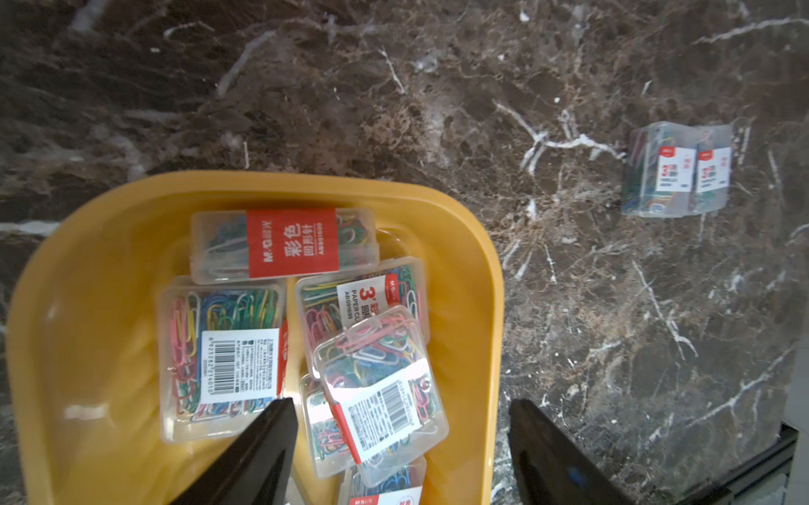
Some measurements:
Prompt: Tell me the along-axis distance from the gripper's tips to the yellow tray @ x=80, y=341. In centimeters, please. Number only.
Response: 0.5

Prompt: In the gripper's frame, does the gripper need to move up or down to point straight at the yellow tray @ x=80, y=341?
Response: up

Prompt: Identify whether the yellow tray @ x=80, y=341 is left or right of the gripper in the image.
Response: left

